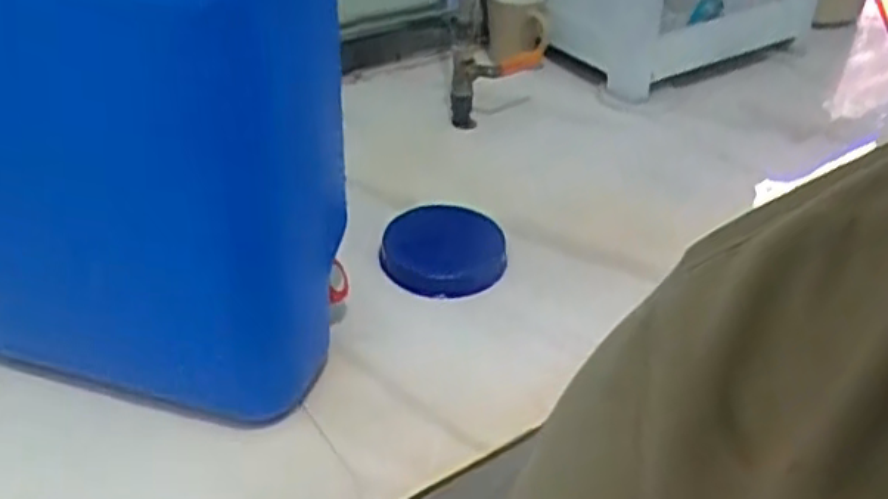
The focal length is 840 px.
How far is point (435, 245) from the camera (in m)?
0.805
